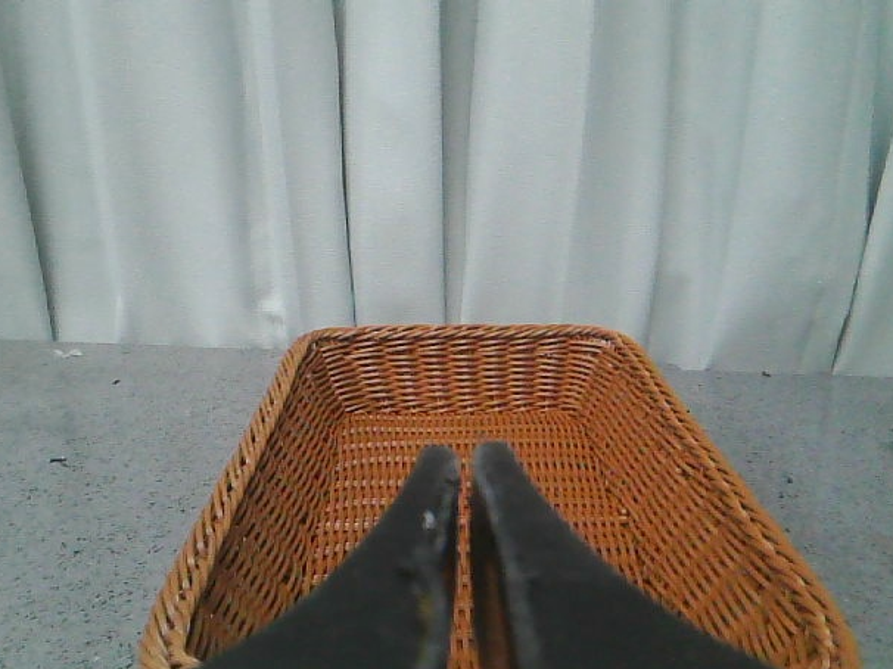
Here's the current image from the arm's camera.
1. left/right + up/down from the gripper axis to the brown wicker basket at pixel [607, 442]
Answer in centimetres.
Right: 9.6 cm / down: 16.1 cm.
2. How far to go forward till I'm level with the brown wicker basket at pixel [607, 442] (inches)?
12.2 in.
